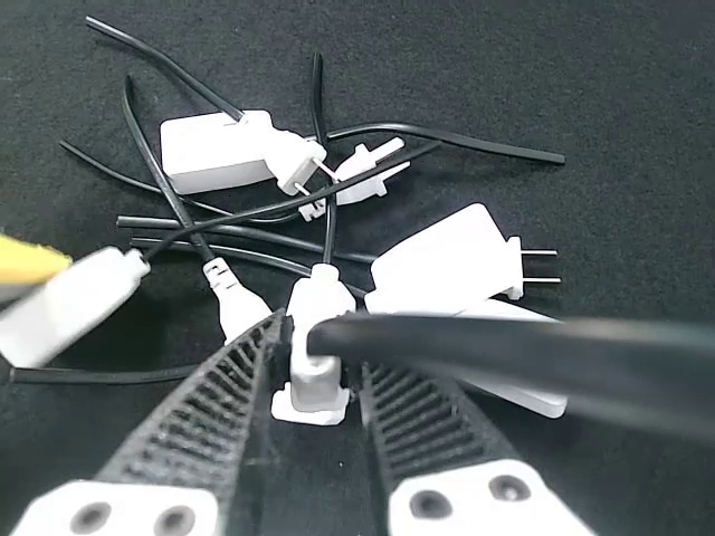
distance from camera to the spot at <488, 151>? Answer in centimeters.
23.0 centimeters.
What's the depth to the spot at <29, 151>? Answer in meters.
The spot at <29, 151> sits about 0.246 meters away.
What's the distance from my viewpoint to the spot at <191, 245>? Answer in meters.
Approximately 0.219 meters.
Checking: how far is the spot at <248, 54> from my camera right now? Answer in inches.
Depth: 10.5 inches.
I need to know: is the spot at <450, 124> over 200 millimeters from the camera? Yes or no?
Yes
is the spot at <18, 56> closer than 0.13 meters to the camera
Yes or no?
No
